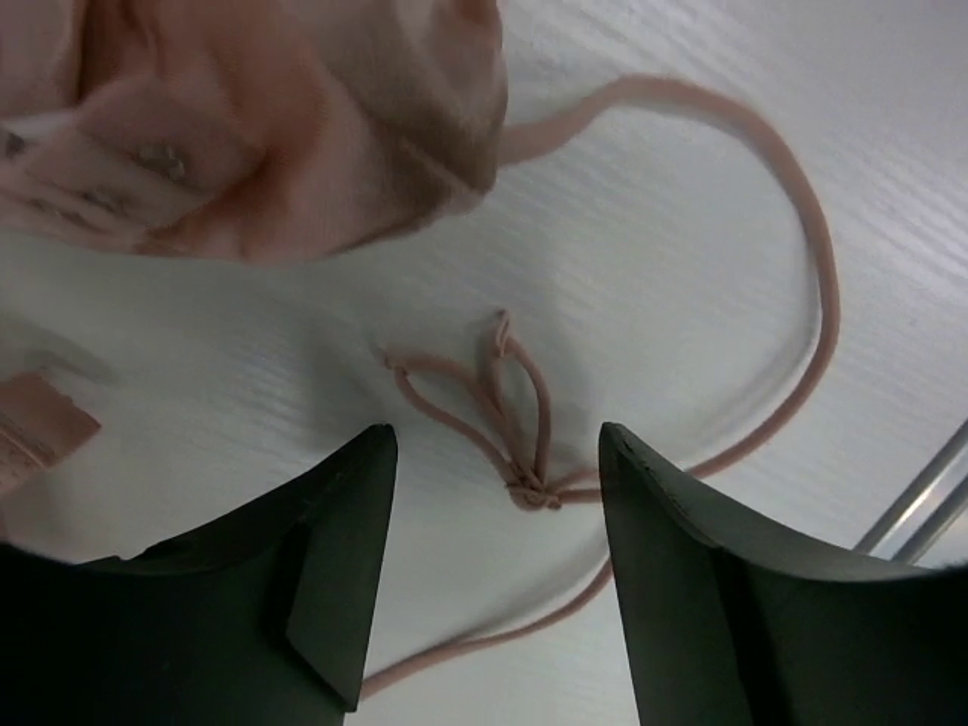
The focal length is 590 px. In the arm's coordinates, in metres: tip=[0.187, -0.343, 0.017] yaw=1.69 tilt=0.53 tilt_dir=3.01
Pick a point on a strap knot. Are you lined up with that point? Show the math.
Strap knot: pixel (530, 487)
Where the gripper would land: (493, 433)
Gap right in the picture ≈ 0.010 m
Gap up in the picture ≈ -0.017 m
Picture right, in the arm's axes = (cos(yaw), sin(yaw)) = (cos(1.69), sin(1.69)) = (-0.119, 0.993)
Picture up, in the arm's axes = (-sin(yaw), cos(yaw)) = (-0.993, -0.119)
Move = gap right * picture right + gap up * picture up = 0.010 * (-0.119, 0.993) + (-0.017) * (-0.993, -0.119) = (0.016, 0.012) m
Target = tip + move = (0.187, -0.343) + (0.016, 0.012) = (0.203, -0.331) m
Distance to move = sqrt(0.016^2 + 0.012^2) = 0.02000 m
Lined up (within 0.02 m)? 0.02000 >= 0.02, so no
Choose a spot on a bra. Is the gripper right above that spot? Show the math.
Bra: pixel (257, 121)
Where the gripper would land: (493, 433)
Gap right in the picture ≈ -0.033 m
Gap up in the picture ≈ 0.074 m
Picture right, in the arm's axes = (cos(yaw), sin(yaw)) = (cos(1.69), sin(1.69)) = (-0.119, 0.993)
Picture up, in the arm's axes = (-sin(yaw), cos(yaw)) = (-0.993, -0.119)
Move = gap right * picture right + gap up * picture up = -0.033 * (-0.119, 0.993) + 0.074 * (-0.993, -0.119) = (-0.070, -0.042) m
Target = tip + move = (0.187, -0.343) + (-0.070, -0.042) = (0.117, -0.385) m
Distance to move = sqrt((-0.070)^2 + (-0.042)^2) = 0.082 m
Lined up (within 0.02 m)? 0.082 >= 0.02, so no
